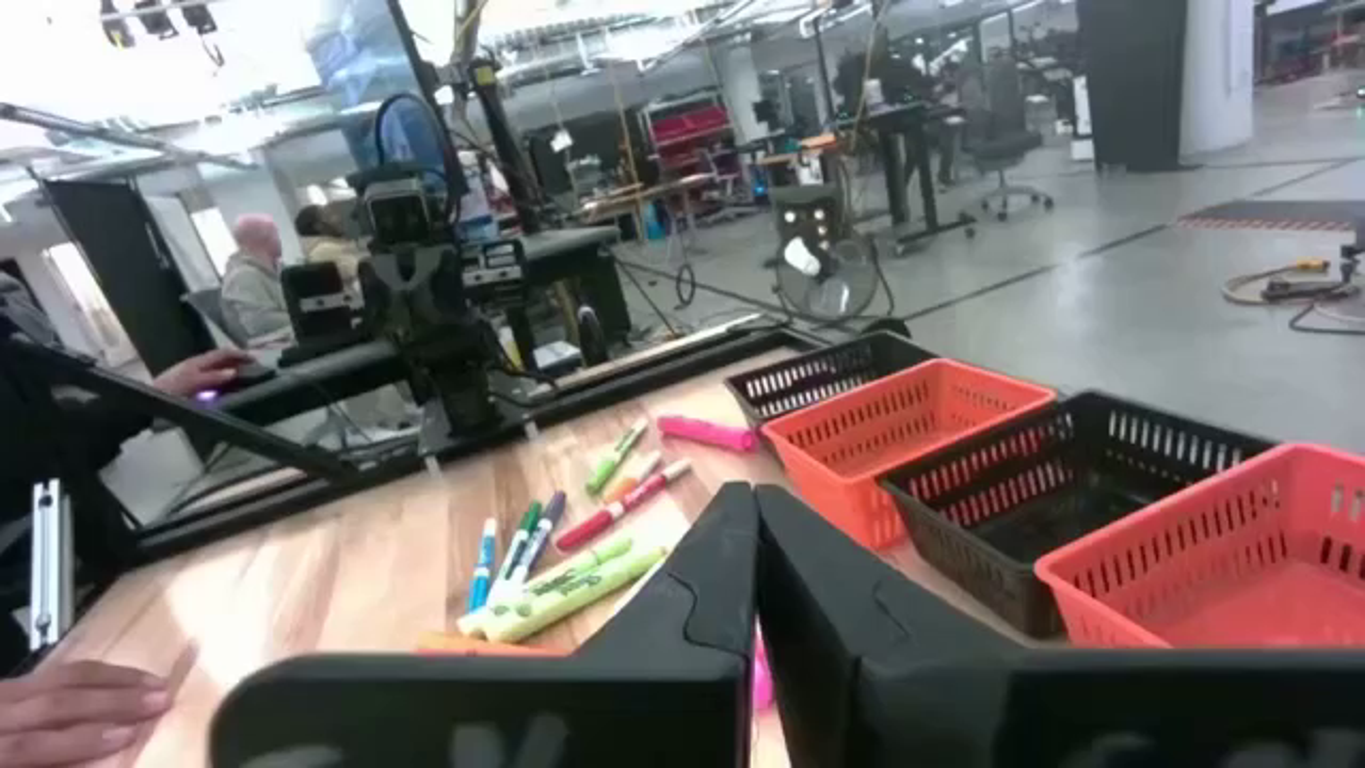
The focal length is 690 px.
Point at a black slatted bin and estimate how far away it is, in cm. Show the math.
Position in the image: (775, 391)
Edge pixels: (741, 404), (905, 338)
Span in the image = √((905 − 741)² + (404 − 338)²) = 177 px
Physical span ≈ 15.1 cm
Depth = focal length × physical span / span in the image = 690 × 15.1 / 177 = 58.9 cm
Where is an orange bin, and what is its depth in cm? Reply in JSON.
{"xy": [879, 425], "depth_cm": 48.5}
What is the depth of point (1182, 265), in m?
3.26
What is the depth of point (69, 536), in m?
0.61
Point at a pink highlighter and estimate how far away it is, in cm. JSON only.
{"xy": [685, 427], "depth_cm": 62.5}
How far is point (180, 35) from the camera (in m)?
3.70
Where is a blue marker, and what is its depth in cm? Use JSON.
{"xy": [491, 523], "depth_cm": 55.1}
